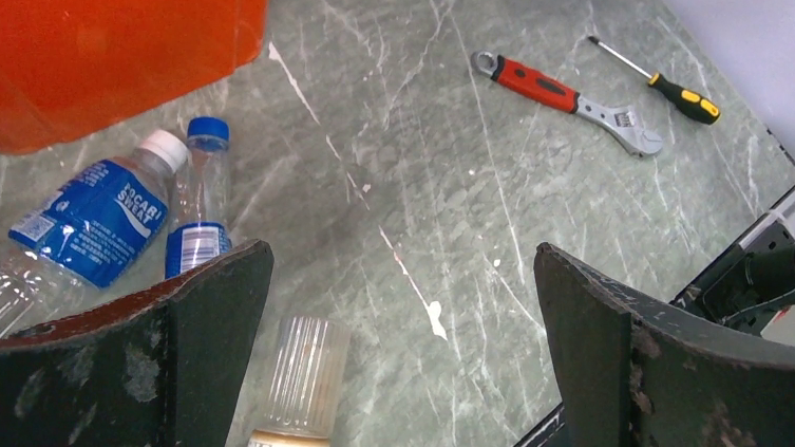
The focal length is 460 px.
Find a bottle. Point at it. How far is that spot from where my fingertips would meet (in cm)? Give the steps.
Where the fingertips would meet: pixel (401, 250), depth ≈ 14.9 cm
Bottle: pixel (80, 238), depth ≈ 28.2 cm
Forward = object depth - fingertip depth = 28.2 - 14.9 = 13.3 cm
Right of the fingertips ≈ -20.7 cm
Down from the fingertips ≈ 0.9 cm
Straight-line distance = √(forward² + right² + down²) = √(13.3² + (-20.7)² + 0.9²) = 24.6 cm
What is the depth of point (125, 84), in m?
0.34
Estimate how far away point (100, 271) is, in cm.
29.3
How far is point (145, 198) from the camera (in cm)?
31.7
